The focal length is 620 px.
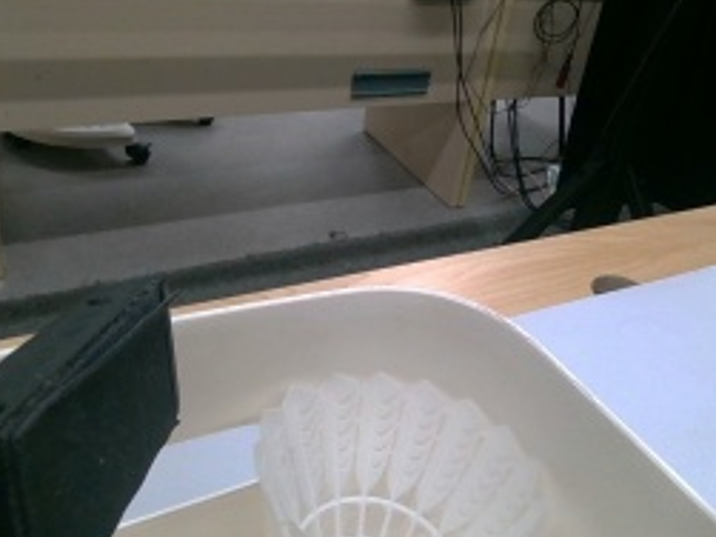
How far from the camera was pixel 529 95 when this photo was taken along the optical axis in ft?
5.533

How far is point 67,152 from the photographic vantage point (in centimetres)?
177.2

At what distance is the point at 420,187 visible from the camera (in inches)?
73.05

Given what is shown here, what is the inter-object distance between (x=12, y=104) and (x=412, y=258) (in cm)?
90.4

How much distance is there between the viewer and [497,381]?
149 mm

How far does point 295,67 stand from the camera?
135.5 cm

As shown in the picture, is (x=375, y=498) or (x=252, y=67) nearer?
(x=375, y=498)

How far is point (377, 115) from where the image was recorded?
6.687ft

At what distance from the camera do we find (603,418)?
0.413ft

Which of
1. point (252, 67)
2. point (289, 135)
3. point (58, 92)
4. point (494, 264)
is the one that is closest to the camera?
point (494, 264)

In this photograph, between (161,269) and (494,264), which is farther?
(161,269)

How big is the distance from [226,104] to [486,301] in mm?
1050

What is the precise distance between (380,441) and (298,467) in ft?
0.072

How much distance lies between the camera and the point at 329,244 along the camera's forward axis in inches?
60.70

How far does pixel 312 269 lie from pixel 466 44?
66.5cm

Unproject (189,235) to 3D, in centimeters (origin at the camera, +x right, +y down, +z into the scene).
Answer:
(-40.2, -7.9, 150.3)

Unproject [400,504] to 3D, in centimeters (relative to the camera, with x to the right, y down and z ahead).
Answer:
(1.1, 6.1, 15.9)

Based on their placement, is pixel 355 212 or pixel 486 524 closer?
pixel 486 524

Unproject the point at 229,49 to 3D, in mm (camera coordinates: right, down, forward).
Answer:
(-261, -446, 1271)

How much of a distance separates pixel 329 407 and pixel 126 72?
1216mm

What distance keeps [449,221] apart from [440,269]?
1.266 metres

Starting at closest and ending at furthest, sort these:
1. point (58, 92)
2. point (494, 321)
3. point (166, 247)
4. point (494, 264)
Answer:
1. point (494, 321)
2. point (494, 264)
3. point (58, 92)
4. point (166, 247)

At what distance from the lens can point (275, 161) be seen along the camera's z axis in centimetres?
186.8
